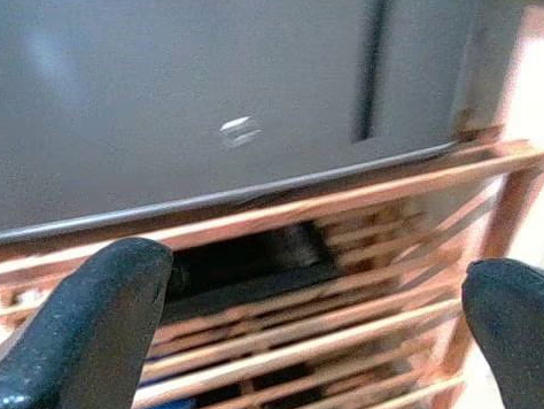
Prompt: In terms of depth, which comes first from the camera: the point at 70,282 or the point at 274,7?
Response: The point at 70,282.

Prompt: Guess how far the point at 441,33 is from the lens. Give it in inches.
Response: About 12.6 inches.

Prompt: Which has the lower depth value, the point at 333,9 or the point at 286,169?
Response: The point at 333,9.

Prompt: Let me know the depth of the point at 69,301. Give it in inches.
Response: About 2.7 inches.

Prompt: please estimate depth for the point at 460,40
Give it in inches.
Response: About 13.0 inches.

